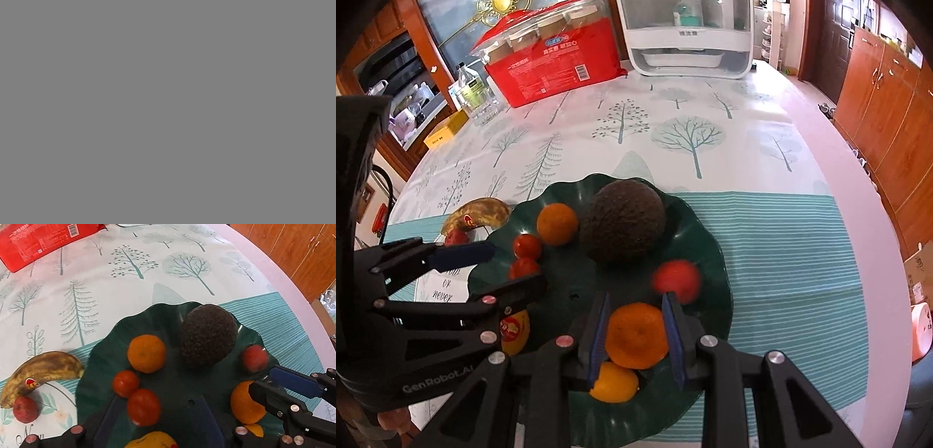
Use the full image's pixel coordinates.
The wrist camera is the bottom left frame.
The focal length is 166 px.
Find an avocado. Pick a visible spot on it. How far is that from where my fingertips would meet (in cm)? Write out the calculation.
Where the fingertips would meet: at (156, 398), depth ≈ 13.1 cm
Avocado: at (207, 335), depth ≈ 14.9 cm
Forward = object depth - fingertip depth = 14.9 - 13.1 = 1.8 cm
Right of the fingertips ≈ 4.8 cm
Down from the fingertips ≈ -5.4 cm
Distance = √(forward² + right² + down²) = √(1.8² + 4.8² + (-5.4)²) = 7.4 cm
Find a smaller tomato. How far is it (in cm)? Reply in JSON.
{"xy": [126, 383], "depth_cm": 15.6}
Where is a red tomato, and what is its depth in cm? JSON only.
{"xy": [143, 410], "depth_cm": 14.5}
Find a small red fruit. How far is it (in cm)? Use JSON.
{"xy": [24, 409], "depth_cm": 14.1}
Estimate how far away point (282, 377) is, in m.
0.123
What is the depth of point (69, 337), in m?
0.207
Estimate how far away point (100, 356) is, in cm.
17.2
